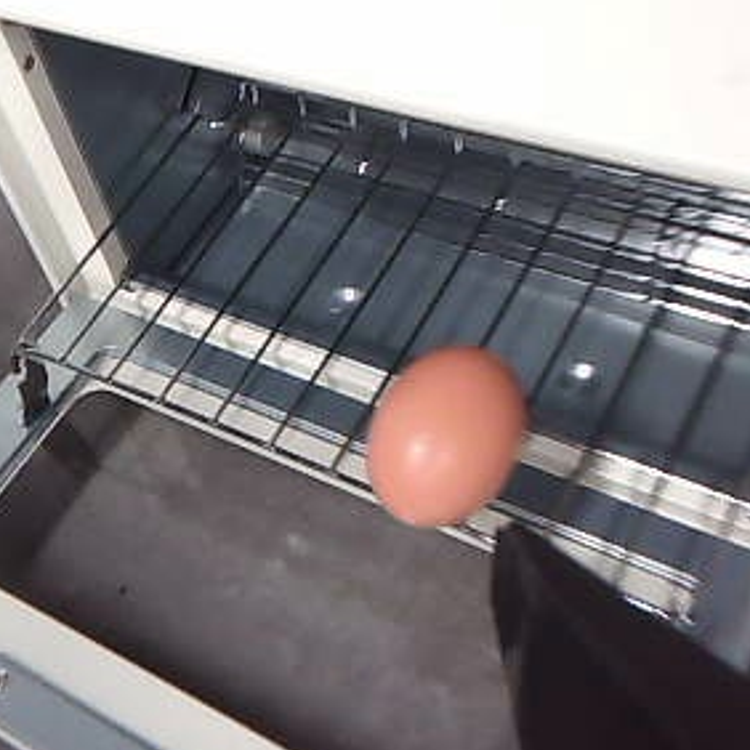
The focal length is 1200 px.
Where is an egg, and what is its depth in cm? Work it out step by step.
Location: (448, 432)
Edges: (380, 503), (514, 369)
Size in pixels = sqrt((514 - 380)**2 + (503 - 369)**2) = 190 px
Actual size ~ 5.9 cm
Distance = focal length * actual size / size in pixels = 1200 * 5.9 / 190 = 37.3 cm
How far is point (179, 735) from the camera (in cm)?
39.6
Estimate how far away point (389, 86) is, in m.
0.31
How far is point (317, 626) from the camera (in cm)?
43.2
